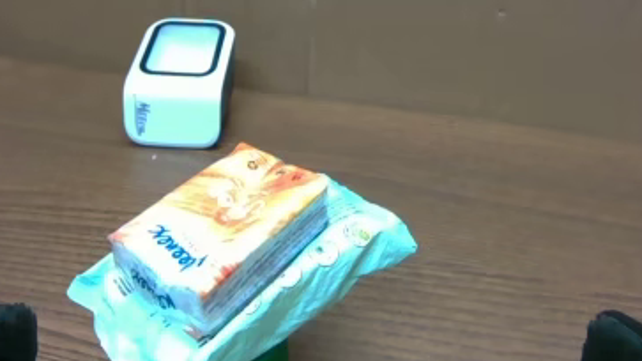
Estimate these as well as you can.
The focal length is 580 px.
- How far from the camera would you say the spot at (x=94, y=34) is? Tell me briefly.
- It's about 69.0 cm away.
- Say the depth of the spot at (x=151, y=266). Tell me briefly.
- Depth: 20.2 cm.
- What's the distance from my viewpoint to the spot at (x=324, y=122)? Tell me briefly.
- Depth: 59.6 cm.
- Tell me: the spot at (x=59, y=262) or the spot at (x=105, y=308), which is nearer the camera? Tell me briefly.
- The spot at (x=105, y=308), I think.
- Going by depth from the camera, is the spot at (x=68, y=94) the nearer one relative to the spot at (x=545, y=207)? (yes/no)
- no
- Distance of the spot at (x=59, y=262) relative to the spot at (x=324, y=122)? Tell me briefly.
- Close to 29.7 cm.
